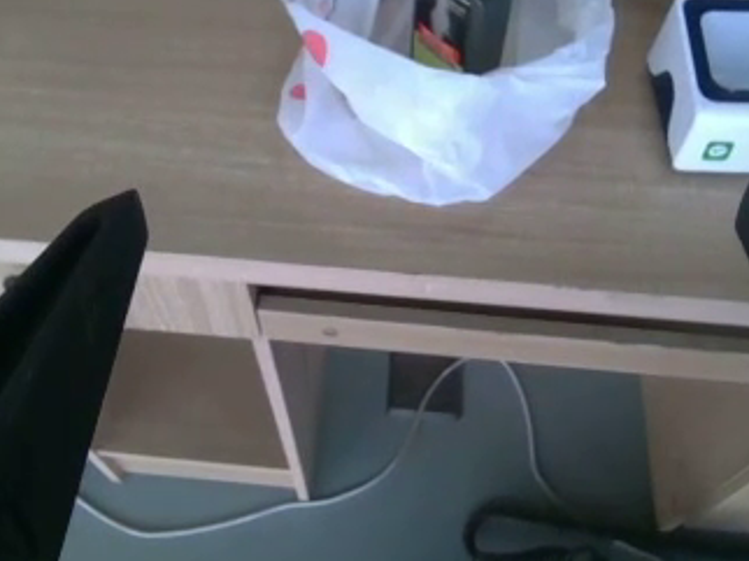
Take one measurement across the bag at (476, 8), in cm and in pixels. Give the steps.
Real size ≈ 20.7 cm
Edge pixels: (287, 8), (612, 8)
Size in pixels = 612 - 287 = 325 px
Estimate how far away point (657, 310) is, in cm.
46.9
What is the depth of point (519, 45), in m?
0.568
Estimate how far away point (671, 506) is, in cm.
97.5
